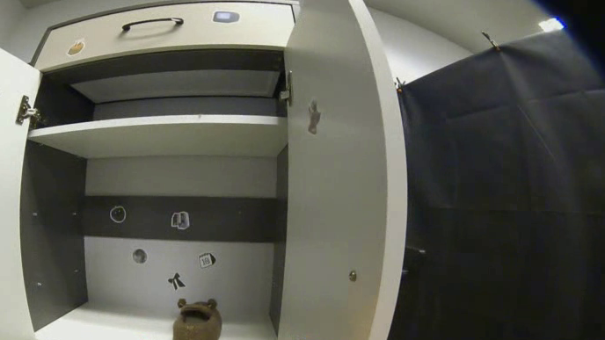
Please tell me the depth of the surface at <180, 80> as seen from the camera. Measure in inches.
22.0
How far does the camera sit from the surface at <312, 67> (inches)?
12.1
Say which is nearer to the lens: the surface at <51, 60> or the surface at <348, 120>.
surface at <348, 120>
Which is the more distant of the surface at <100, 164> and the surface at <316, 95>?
surface at <100, 164>
